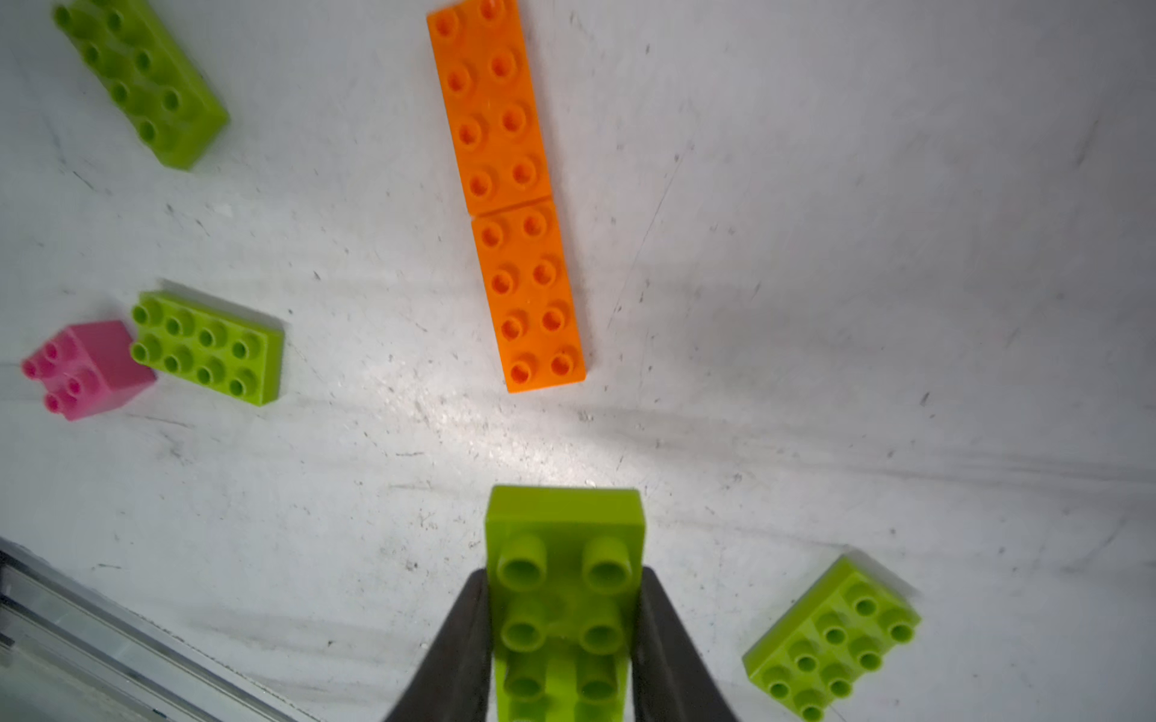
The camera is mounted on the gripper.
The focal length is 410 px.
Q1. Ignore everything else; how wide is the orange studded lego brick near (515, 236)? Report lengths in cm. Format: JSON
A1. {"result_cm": 3.1}

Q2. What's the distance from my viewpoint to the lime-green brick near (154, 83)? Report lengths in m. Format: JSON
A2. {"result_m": 0.154}

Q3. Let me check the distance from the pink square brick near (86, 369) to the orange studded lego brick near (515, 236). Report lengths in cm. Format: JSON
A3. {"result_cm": 19.9}

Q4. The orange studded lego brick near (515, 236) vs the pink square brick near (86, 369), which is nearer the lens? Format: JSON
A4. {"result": "orange studded lego brick"}

